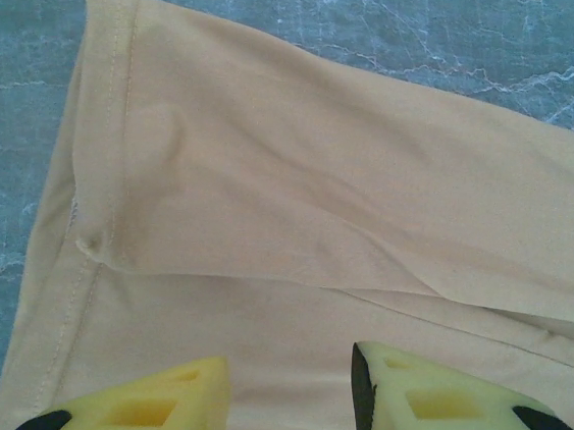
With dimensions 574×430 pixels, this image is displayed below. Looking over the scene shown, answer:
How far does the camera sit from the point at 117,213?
0.534 ft

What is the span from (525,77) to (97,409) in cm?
21.9

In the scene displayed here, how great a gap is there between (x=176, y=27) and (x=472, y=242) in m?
0.164

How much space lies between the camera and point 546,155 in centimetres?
19.7

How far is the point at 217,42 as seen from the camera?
16.9 centimetres

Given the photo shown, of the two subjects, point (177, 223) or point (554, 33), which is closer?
point (177, 223)

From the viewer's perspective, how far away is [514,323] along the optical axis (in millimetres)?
196

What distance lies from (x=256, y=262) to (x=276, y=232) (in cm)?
1.6

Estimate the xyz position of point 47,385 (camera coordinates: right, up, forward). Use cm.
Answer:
(-9.8, -7.0, 16.2)

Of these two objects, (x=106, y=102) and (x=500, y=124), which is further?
(x=500, y=124)

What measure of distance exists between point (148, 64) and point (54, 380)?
0.444 ft

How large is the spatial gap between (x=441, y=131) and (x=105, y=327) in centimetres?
17.2

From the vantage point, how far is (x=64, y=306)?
16.2 centimetres

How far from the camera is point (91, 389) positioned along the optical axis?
0.164 metres

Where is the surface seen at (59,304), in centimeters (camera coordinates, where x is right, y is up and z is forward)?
(-9.3, -3.6, 16.2)

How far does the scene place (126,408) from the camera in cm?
6.8

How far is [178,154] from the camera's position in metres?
0.167

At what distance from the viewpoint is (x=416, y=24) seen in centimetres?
18.4

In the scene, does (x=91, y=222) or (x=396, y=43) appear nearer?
(x=91, y=222)

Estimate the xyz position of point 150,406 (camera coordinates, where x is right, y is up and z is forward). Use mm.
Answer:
(-24, -34, 70)

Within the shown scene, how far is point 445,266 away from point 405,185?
43mm
